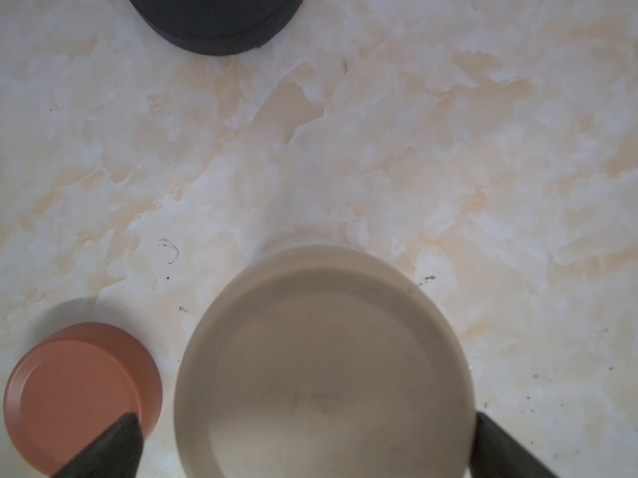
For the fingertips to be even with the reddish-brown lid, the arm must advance 70 millimeters.
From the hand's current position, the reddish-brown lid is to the left.
